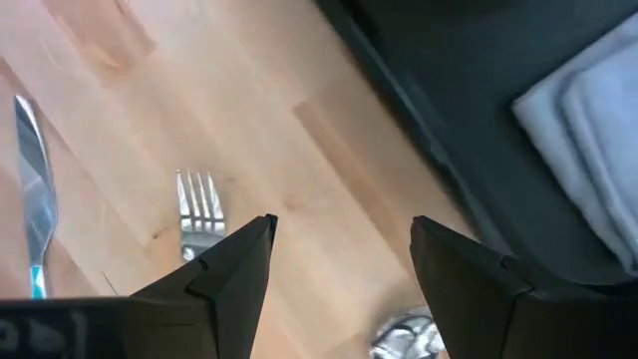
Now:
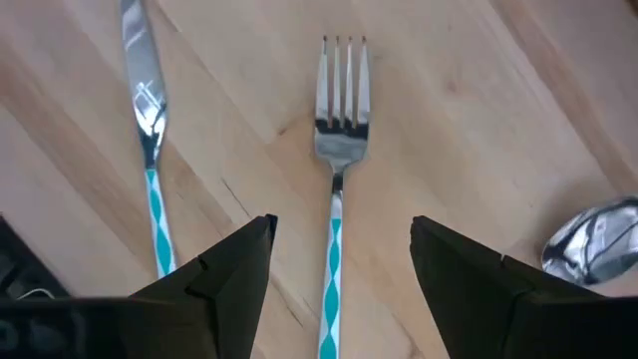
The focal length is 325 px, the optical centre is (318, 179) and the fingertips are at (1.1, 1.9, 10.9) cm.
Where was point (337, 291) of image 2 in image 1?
out of view
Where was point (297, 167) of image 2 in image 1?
[167, 265]
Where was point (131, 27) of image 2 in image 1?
[25, 136]
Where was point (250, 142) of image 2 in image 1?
[129, 244]
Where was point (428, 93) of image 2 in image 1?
[271, 208]
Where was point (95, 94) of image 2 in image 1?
out of view
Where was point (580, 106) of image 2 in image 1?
[389, 226]
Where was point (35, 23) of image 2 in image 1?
out of view
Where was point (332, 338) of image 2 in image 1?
out of view
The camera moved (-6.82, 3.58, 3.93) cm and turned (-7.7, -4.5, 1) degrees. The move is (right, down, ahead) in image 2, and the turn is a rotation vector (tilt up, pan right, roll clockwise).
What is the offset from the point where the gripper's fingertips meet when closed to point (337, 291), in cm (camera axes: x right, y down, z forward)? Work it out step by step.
In image 1: out of view, so can't triangulate
Depth by eye ≈ 19.1 cm
Right of the camera = (x - centre x) × depth / focal length = (337 - 318) × 19.1 / 325 = 1.1 cm
Down from the camera = (y - centre y) × depth / focal length = (291 - 179) × 19.1 / 325 = 6.6 cm
From the fingertips = (right, down, depth) - fingertips = (1.1, 6.6, 19.1) - (1.1, 1.9, 10.9) = (0.0, 4.7, 8.2) cm
Between the fingers? no
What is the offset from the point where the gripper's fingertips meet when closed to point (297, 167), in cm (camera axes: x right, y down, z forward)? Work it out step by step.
In image 1: (167, 265)
Lens distortion: small
With the camera's turn undone = (167, 265) rotated by (7.7, 4.5, -1) degrees = (201, 220)
Parallax in x = 201 - 297 = -96 px
Pixels from centre = 201 - 318 = -117 px
Depth = (focal length × move right - pixels from centre × move ahead) / parallax = (325 × (-6.82) - (-117) × 3.93) / (-96) = (-2216.5 - (-459.81)) / (-96) = -1756.69 / (-96) = 18.3 cm
Right of the camera = (x - centre x) × depth / focal length = (297 - 318) × 18.3 / 325 = -1.2 cm
Down from the camera = (y - centre y) × depth / focal length = (167 - 179) × 18.3 / 325 = -0.7 cm
From the fingertips = (right, down, depth) - fingertips = (-1.2, -0.7, 18.3) - (1.1, 1.9, 10.9) = (-2.3, -2.6, 7.4) cm
Between the fingers? no
